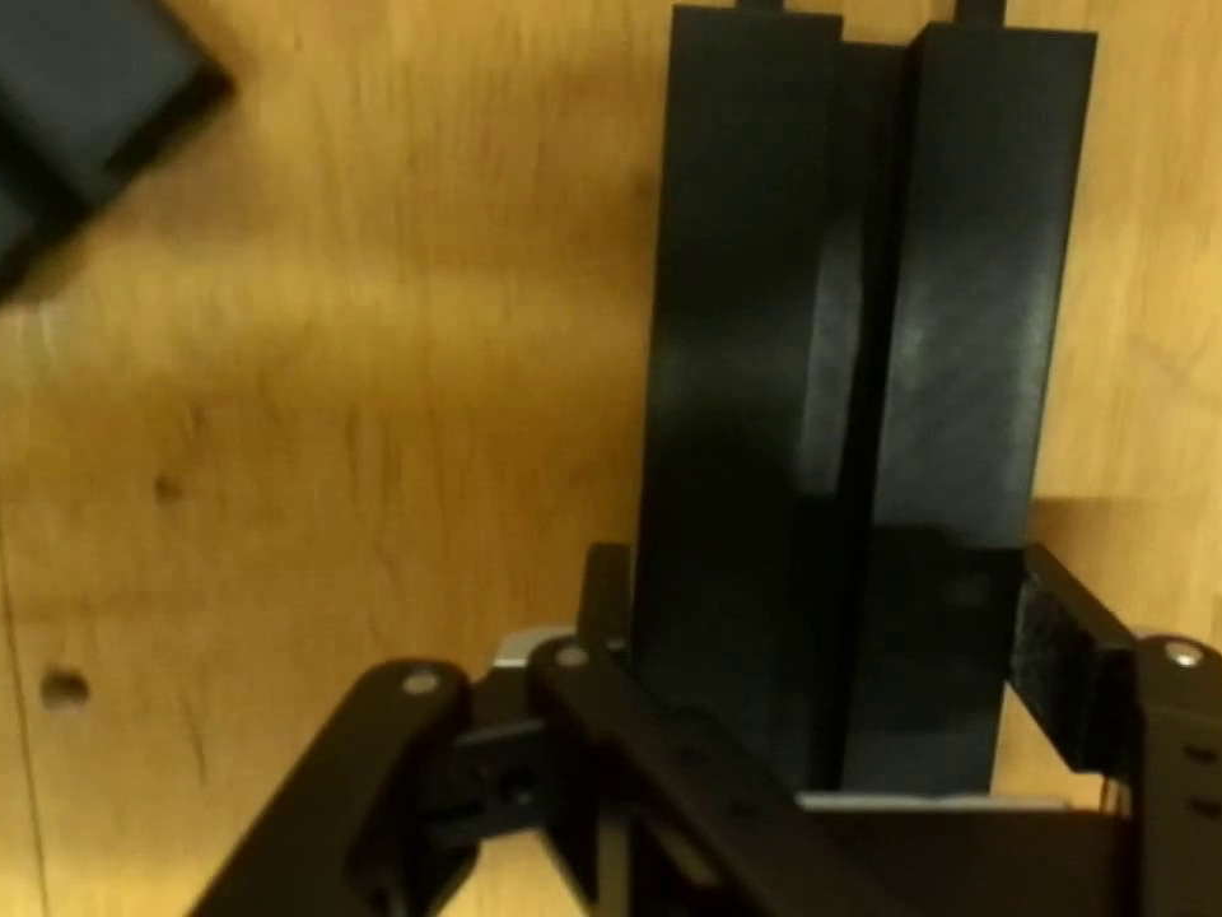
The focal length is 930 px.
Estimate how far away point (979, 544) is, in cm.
15.5
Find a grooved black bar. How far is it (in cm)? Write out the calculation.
Pixel: (999, 80)
Edge pixels: (885, 402), (1039, 419)
Size in pixels = √((1039 − 885)² + (419 − 402)²) = 155 px
Actual size ≈ 2.6 cm
Distance = focal length × actual size / size in pixels = 930 × 2.6 / 155 = 15.6 cm
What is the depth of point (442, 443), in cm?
17.3
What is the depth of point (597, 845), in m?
0.104
